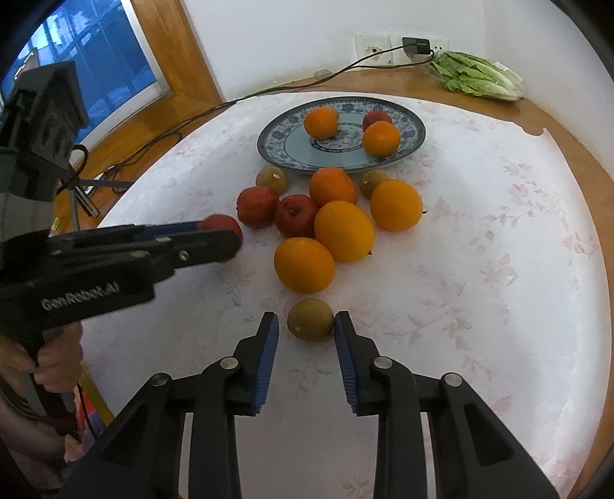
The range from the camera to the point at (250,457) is 0.097 meters.
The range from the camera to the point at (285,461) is 0.094 meters.
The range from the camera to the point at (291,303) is 0.144 meters.
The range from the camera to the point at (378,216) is 0.144 meters.
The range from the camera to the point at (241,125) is 0.314 meters.
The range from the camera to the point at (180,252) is 0.107 meters.
